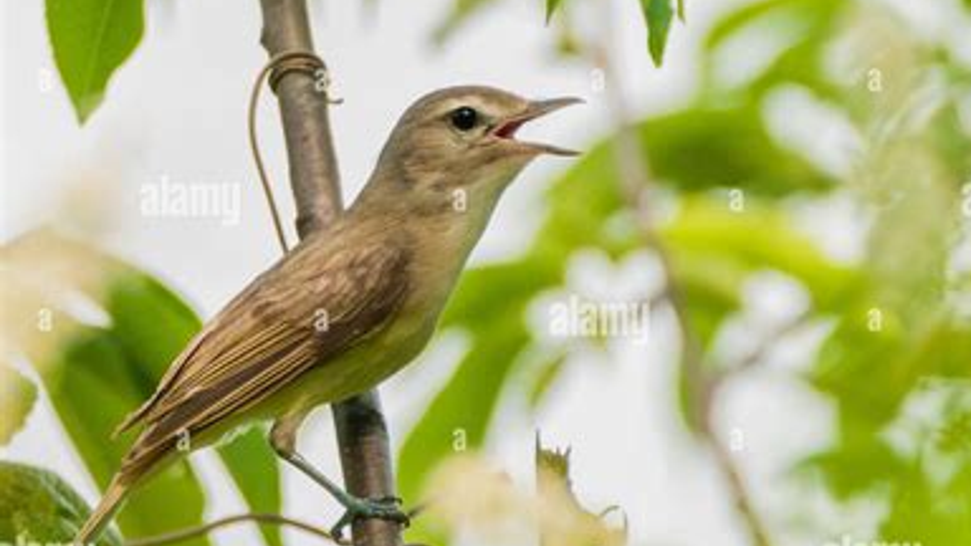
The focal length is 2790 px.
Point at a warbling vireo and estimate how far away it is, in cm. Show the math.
Pixel: (340, 294)
Edge pixels: (82, 542), (532, 102)
Apparent size = sqrt((532 - 82)**2 + (542 - 102)**2) = 629 px
Actual size ~ 13.2 cm
Depth = focal length * actual size / apparent size = 2790 * 13.2 / 629 = 58.6 cm
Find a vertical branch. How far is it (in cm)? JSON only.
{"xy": [367, 405], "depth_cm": 44.6}
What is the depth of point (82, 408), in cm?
46.5
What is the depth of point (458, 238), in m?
0.632
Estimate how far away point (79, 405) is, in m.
0.465
